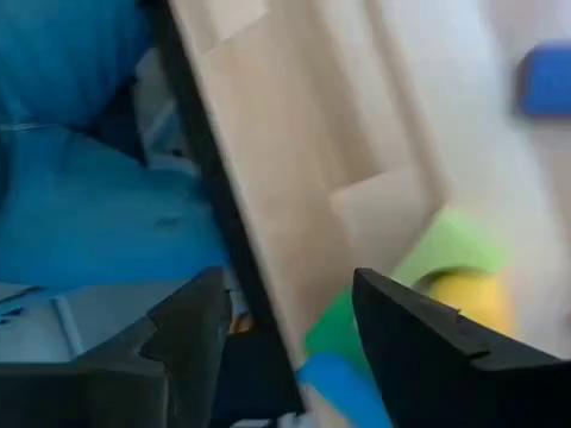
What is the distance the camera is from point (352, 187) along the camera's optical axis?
19.5 cm

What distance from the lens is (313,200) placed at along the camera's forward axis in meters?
0.20

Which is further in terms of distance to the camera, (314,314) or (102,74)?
(102,74)

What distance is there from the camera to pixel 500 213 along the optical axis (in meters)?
0.17

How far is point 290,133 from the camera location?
20.3 centimetres

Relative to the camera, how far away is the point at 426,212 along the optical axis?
0.18 metres

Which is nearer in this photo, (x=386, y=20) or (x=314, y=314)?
(x=386, y=20)

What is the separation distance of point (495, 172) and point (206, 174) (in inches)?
5.82

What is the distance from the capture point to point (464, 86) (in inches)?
6.65

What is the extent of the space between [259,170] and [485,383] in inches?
6.84

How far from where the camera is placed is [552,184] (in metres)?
0.16

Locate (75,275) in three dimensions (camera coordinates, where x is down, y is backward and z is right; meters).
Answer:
(0.103, -0.621, -0.354)

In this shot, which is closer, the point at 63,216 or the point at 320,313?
the point at 320,313

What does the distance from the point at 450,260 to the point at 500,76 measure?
7.8 centimetres

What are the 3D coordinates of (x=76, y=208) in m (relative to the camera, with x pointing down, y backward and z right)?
(-0.009, -0.589, -0.333)

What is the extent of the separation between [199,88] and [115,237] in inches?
17.60

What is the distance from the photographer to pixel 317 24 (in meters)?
0.19

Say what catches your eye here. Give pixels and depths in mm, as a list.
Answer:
- blue block (570, 77): 143 mm
